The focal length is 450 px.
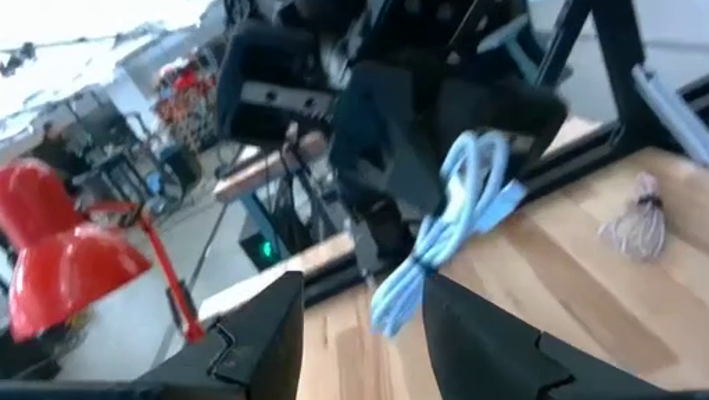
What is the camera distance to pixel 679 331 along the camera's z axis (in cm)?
38.2

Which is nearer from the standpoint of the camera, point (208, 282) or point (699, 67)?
point (699, 67)

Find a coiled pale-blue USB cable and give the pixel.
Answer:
(446, 225)

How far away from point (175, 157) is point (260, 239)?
154.99 inches

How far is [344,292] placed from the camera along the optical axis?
67.8 cm

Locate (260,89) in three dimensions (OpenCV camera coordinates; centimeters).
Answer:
(-4.7, -5.4, 22.3)

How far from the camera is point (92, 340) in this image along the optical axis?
12.157ft

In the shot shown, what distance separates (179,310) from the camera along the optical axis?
24.12 inches

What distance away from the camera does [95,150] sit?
17.027ft

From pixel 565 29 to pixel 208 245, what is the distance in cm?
405.4

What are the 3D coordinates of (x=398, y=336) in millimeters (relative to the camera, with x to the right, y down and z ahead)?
(52, 164, 535)

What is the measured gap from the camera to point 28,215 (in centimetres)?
35.5

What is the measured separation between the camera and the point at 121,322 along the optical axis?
3777 mm

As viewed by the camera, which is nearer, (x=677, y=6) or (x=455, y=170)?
(x=455, y=170)

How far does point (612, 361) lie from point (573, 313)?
6.9 cm

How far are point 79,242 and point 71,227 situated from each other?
0.067 ft

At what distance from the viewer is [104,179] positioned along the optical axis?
529.6 centimetres
